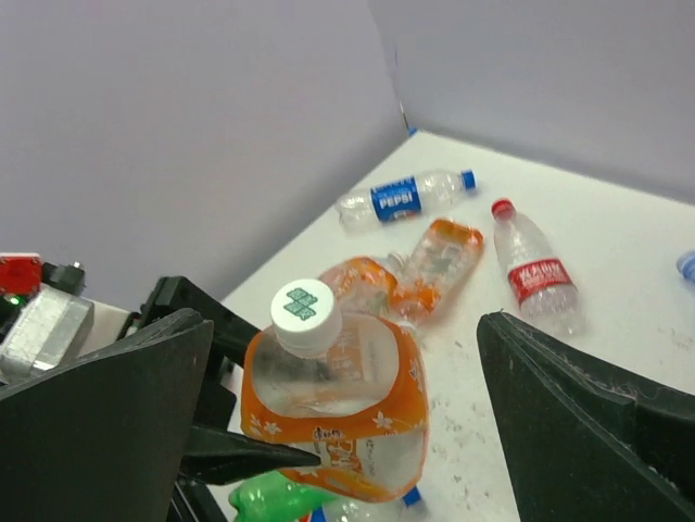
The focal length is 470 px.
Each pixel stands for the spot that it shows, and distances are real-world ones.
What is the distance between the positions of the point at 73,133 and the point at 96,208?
0.108 m

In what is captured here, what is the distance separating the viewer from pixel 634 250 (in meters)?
0.609

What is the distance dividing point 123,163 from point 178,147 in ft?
0.277

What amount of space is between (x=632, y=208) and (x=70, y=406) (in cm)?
73.9

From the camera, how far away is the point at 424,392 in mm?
240

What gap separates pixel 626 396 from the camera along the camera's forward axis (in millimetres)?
78

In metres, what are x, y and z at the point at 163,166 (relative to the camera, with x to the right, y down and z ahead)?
(-0.280, -0.143, 0.719)

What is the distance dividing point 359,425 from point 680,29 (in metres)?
0.568

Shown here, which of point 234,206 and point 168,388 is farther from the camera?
point 234,206

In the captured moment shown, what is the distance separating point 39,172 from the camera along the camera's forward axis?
0.618 m

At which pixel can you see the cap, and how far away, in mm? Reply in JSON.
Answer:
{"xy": [305, 306], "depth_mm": 201}

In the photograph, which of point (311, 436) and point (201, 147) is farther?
point (201, 147)

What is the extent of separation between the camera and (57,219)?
25.70 inches

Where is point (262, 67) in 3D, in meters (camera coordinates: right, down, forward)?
(-0.137, -0.310, 0.757)

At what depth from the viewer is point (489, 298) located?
0.641m

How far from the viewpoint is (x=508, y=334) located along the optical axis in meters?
0.124

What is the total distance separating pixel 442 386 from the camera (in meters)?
0.576

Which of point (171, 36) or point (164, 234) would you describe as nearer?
point (171, 36)
